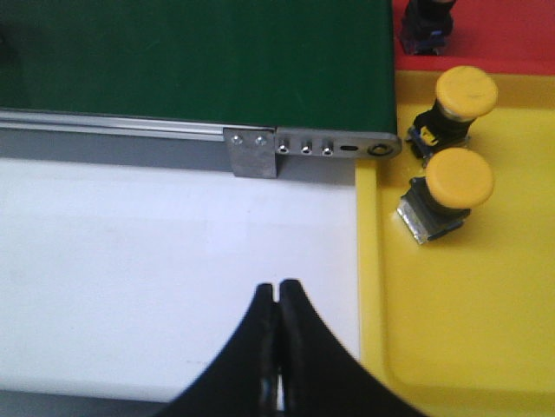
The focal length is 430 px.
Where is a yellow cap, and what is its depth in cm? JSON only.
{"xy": [460, 175], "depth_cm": 24.4}
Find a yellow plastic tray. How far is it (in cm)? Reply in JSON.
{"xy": [457, 308], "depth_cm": 29.0}
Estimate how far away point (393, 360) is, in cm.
27.9
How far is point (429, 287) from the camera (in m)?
0.30
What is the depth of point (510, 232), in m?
0.31
